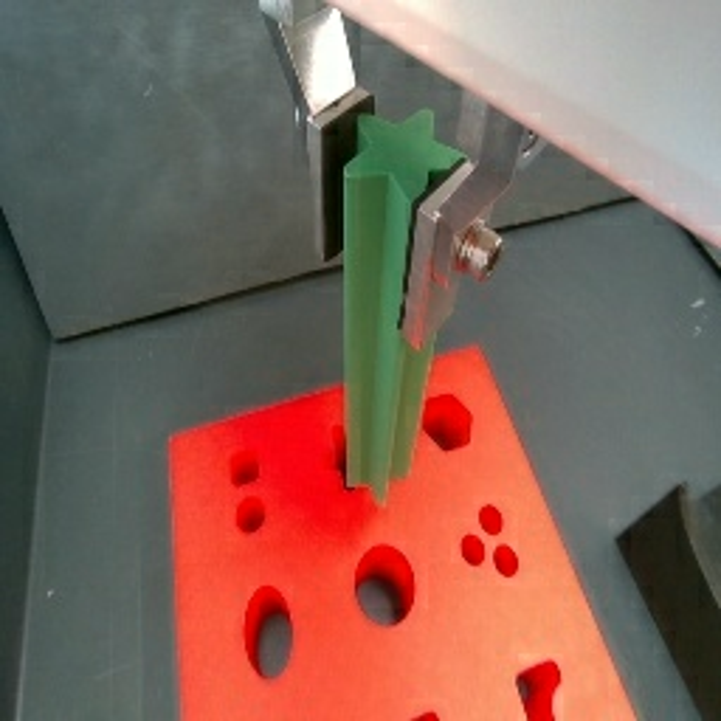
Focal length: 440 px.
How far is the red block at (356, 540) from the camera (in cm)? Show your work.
Real span ≈ 23.4 cm
Edges: (177, 546), (557, 534)
Span in the image = √((557 − 177)² + (546 − 534)²) = 380 px
Depth = focal length × real span ÷ span in the image = 440 × 23.4 ÷ 380 = 27.1 cm
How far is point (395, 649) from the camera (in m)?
0.243
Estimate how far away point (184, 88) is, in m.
0.372
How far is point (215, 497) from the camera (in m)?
0.279
